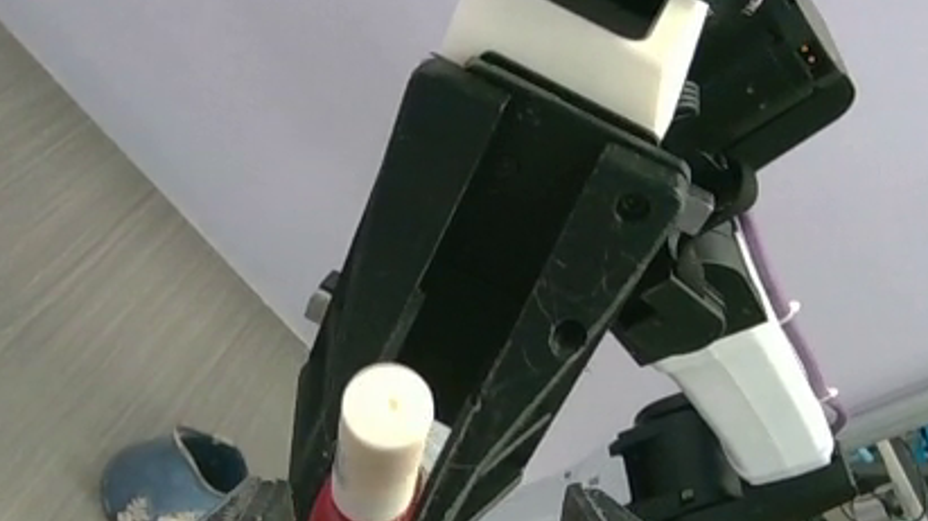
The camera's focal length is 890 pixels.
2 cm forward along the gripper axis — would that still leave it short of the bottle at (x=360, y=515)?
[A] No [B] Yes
[A] No
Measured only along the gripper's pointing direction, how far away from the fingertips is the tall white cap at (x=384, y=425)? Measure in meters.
0.008 m
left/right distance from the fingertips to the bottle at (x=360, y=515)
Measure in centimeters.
Left by 1.3 cm
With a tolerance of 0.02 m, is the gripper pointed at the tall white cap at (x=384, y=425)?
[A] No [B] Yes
[B] Yes
